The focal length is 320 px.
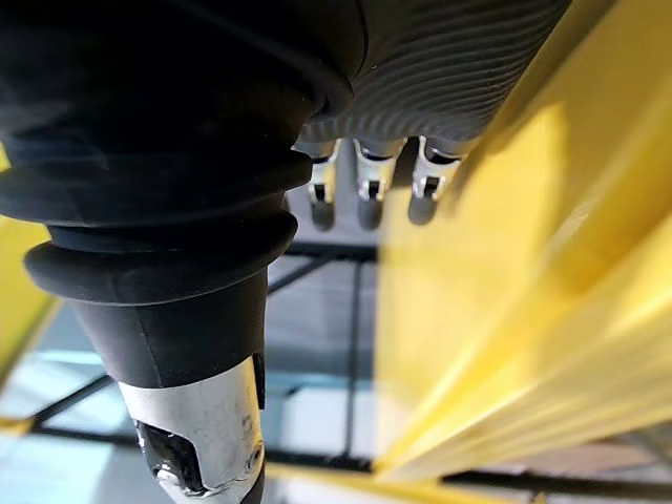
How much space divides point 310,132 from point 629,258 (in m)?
0.088

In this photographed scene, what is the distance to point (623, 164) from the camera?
6.5cm

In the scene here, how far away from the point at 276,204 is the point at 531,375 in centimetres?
8.3

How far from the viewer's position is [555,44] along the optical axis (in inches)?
3.23

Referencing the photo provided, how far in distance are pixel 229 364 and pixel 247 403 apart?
0.016 meters

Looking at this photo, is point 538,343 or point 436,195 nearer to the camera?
point 538,343

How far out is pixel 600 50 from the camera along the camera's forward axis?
0.071 meters

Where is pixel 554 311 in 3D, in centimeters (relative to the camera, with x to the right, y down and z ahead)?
(5.8, 1.2, 8.2)

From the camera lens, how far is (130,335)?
0.071 metres

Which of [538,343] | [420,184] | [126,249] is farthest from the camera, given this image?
[420,184]

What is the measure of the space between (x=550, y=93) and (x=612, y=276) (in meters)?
0.054

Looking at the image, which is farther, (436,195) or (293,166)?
(436,195)

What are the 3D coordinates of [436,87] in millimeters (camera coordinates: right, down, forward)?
(28, -47, 84)

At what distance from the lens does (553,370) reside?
80 mm

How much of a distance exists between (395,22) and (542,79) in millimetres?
52

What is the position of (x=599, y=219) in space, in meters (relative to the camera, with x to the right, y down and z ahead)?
(0.060, -0.010, 0.070)

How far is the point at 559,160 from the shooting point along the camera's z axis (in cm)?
8.4

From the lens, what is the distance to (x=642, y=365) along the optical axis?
2.71 inches

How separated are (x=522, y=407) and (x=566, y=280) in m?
0.046

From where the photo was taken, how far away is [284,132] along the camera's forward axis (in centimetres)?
6.6

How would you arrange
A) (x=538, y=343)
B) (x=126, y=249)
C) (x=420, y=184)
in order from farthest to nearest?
1. (x=420, y=184)
2. (x=538, y=343)
3. (x=126, y=249)

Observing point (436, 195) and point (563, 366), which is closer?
point (563, 366)

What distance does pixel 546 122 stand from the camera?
0.089m
